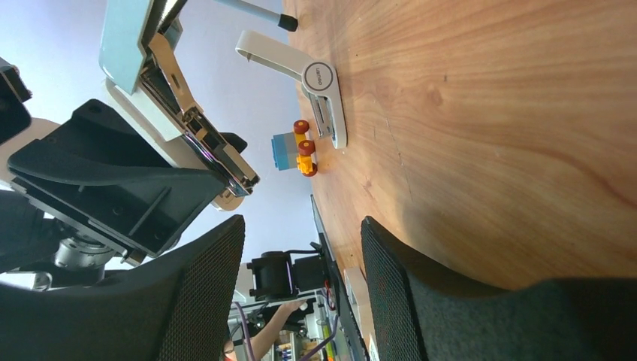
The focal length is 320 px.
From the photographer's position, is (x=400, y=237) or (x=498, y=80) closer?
(x=498, y=80)

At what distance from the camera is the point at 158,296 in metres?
0.067

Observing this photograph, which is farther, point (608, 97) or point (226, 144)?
point (226, 144)

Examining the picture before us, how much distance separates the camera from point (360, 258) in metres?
0.272

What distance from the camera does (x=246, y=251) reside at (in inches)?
36.72

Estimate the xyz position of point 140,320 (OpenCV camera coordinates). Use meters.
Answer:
(-0.033, 0.026, 0.060)

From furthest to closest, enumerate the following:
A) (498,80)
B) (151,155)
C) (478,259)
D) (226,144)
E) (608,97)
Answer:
(151,155), (226,144), (478,259), (498,80), (608,97)

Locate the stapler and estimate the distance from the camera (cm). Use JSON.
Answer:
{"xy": [188, 113], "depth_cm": 17.6}

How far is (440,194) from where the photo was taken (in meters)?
0.103

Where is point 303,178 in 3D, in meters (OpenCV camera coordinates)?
(-0.034, 0.000, 0.885)

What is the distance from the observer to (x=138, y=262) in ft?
0.713

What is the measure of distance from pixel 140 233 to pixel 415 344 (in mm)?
193

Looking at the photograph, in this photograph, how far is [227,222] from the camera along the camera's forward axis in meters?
0.128

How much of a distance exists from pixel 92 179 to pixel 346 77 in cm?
16.5

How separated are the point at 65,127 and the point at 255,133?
62.8 centimetres

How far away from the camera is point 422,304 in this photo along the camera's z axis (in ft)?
0.214

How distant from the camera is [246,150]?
0.850 m

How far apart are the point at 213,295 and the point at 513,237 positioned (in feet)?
0.282
